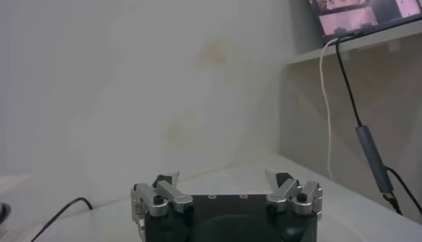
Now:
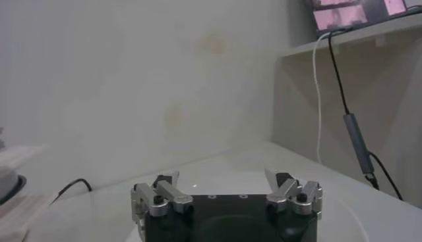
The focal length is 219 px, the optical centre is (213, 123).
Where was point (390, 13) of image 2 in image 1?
[403, 14]
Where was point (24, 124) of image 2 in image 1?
[23, 142]
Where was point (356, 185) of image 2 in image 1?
[373, 206]
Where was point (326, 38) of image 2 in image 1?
[334, 44]
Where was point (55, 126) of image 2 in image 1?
[54, 143]
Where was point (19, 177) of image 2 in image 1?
[3, 206]
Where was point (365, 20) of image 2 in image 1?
[376, 23]
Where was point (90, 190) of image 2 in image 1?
[91, 208]
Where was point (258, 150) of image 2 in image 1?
[265, 163]
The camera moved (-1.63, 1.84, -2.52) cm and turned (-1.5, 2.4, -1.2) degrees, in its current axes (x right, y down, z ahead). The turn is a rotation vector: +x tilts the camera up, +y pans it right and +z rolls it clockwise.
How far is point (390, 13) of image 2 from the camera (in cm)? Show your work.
In image 1: (403, 14)
Lens distortion: small
With the camera's turn undone = (403, 14) rotated by (1.5, -2.4, 1.2) degrees = (392, 15)
Disparity in x = 392 - 390 = 2 px, too small to triangulate
Depth: about 64.9 cm
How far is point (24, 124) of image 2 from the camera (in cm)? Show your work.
In image 1: (23, 142)
Lens distortion: small
With the camera's turn undone = (23, 142) rotated by (1.5, -2.4, 1.2) degrees = (6, 133)
Disparity in x = 6 - 24 = -18 px
Pixels from centre = 6 - 213 = -207 px
Depth = (focal length * move right - pixels from centre * move ahead) / disparity = (219 * (-1.63) - (-207) * (-2.52)) / (-18) = (-356.97 - 521.64) / (-18) = -878.61 / (-18) = 48.8 cm
